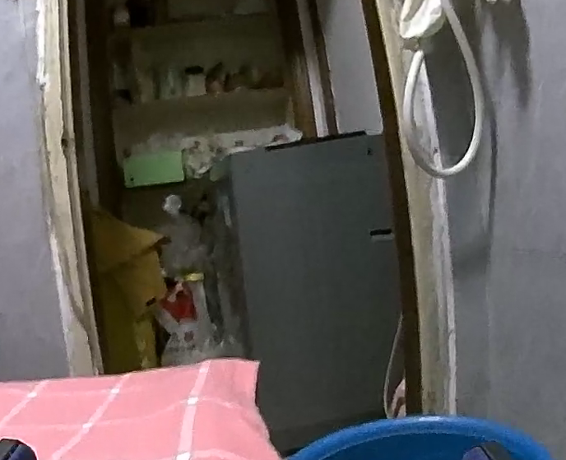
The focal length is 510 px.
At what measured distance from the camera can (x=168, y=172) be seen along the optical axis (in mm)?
2011

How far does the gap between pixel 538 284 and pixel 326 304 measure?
62.2cm

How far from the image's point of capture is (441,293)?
0.992 metres

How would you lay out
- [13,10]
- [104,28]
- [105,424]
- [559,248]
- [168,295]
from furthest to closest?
[104,28]
[168,295]
[13,10]
[559,248]
[105,424]

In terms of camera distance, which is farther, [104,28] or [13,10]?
[104,28]

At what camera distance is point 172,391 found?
473 millimetres

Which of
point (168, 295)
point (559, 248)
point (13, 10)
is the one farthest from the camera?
point (168, 295)

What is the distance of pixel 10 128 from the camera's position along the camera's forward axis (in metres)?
0.851

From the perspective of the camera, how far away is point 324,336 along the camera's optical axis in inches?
52.16

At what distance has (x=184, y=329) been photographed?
176.9 cm

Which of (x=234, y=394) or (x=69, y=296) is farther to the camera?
(x=69, y=296)

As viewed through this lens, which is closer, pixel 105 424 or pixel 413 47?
pixel 105 424

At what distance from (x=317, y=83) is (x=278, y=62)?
23.7 cm

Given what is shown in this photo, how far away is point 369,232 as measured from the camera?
1.369 metres

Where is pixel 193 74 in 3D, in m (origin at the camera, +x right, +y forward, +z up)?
(-0.389, 2.188, 0.708)

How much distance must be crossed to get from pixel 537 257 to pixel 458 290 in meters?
0.207

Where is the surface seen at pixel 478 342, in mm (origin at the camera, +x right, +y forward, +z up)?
(417, 996, -227)

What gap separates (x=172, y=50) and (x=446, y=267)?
1.697 metres

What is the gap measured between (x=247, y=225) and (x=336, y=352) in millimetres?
415

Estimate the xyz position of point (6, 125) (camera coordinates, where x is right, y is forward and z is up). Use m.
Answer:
(-0.519, 0.849, 0.214)

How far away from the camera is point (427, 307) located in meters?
1.015

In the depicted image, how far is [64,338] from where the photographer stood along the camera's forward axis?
34.08 inches

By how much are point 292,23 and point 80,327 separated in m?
1.765
